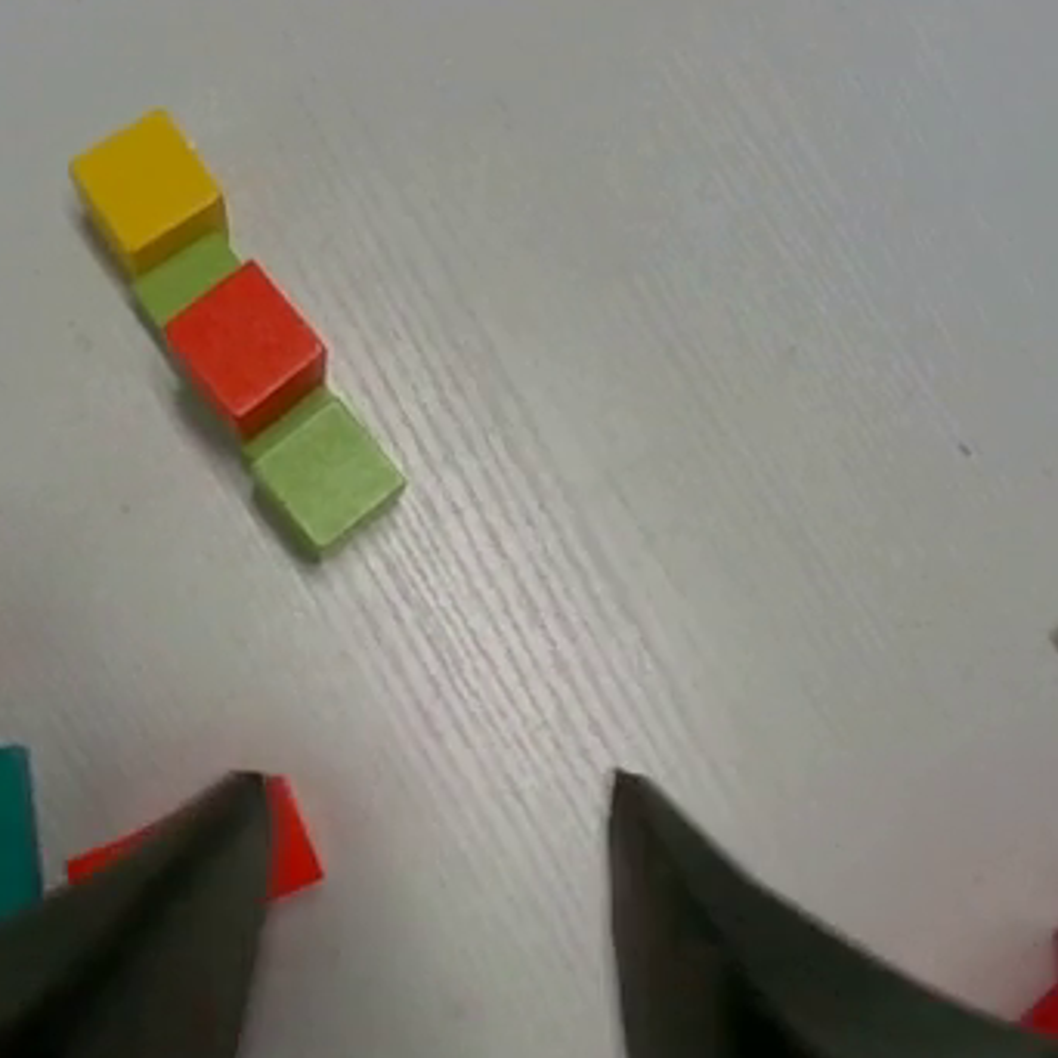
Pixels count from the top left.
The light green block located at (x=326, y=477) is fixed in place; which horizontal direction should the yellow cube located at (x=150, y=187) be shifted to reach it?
Right

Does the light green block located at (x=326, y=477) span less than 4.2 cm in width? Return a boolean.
True

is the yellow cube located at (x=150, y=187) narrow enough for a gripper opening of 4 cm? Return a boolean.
True

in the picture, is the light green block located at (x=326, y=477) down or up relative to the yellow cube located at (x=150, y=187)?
Down

